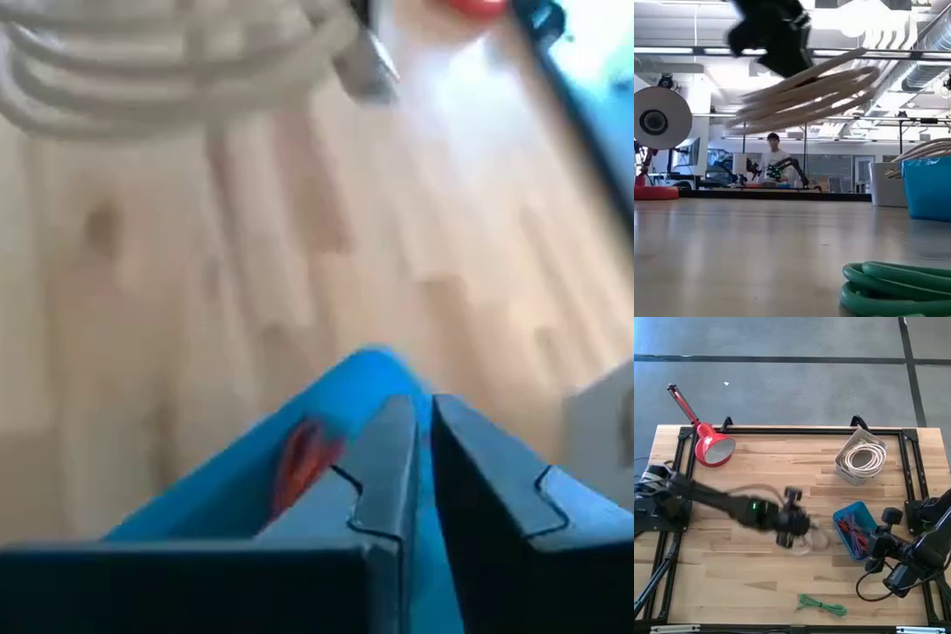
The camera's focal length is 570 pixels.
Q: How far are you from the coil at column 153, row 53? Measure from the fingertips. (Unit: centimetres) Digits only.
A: 36.3
